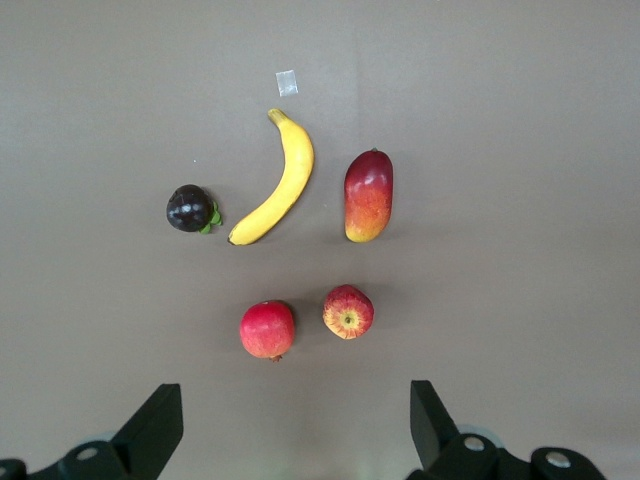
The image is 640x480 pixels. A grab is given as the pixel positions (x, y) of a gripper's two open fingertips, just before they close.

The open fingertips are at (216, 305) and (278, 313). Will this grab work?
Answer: No

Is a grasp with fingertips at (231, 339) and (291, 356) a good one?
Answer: No

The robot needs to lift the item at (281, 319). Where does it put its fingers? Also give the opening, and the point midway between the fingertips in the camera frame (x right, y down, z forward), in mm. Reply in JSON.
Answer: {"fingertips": [[237, 318], [298, 337]], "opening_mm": 90, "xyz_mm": [-78, 118, 548]}

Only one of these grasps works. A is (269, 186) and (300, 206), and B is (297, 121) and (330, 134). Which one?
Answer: A

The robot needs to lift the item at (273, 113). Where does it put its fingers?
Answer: [[269, 182], [309, 196]]

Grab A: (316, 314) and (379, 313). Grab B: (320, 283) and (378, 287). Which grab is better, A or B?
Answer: A

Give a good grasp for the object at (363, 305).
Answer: [[316, 312], [379, 304]]

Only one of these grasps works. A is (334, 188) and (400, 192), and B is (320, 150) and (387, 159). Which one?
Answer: A

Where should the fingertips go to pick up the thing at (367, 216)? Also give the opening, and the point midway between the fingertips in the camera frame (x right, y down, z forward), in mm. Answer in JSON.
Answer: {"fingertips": [[336, 196], [398, 194]], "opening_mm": 81, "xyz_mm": [59, -64, 512]}

